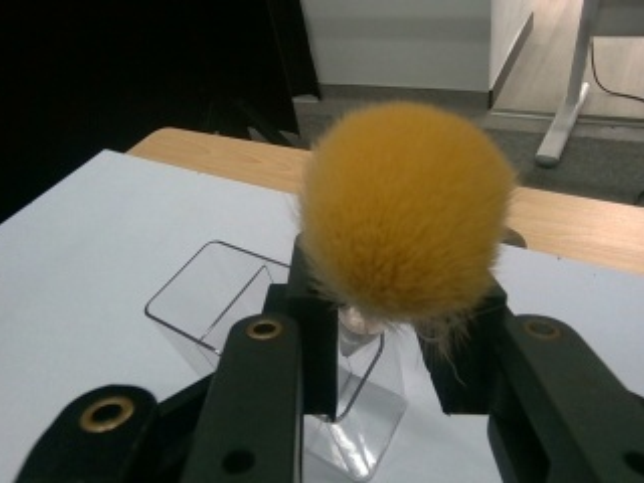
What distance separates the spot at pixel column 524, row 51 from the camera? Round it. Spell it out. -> seven feet
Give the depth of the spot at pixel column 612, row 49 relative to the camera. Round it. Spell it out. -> six feet
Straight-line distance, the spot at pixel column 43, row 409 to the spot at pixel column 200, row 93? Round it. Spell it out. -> four feet
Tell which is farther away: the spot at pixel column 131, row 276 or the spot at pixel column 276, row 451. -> the spot at pixel column 131, row 276
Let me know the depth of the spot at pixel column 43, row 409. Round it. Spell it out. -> one foot
